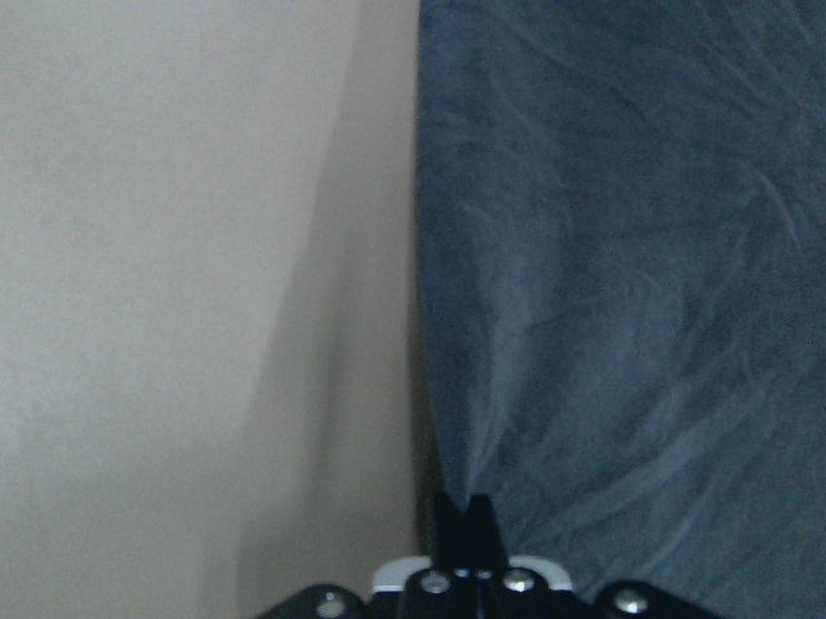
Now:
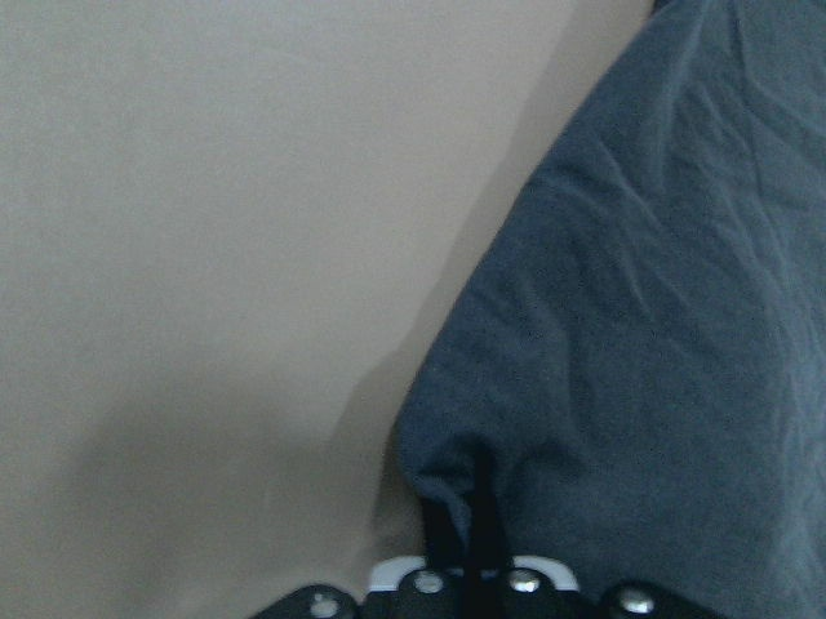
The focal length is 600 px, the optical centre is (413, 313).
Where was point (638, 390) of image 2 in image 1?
out of view
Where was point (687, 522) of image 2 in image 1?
out of view
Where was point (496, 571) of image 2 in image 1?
on the gripper
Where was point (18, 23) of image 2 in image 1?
out of view
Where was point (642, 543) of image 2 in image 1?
out of view
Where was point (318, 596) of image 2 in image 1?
on the gripper
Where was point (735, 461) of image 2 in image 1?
out of view
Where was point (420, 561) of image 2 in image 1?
on the gripper
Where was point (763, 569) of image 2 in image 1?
out of view
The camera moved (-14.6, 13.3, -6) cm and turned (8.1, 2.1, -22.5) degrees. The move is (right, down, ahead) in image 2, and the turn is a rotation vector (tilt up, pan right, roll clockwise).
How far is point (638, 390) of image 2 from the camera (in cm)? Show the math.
In image 1: out of view, so can't triangulate
Depth by eye ≈ 19.6 cm
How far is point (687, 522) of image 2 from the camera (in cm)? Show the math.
In image 1: out of view, so can't triangulate
Depth by eye ≈ 19.5 cm
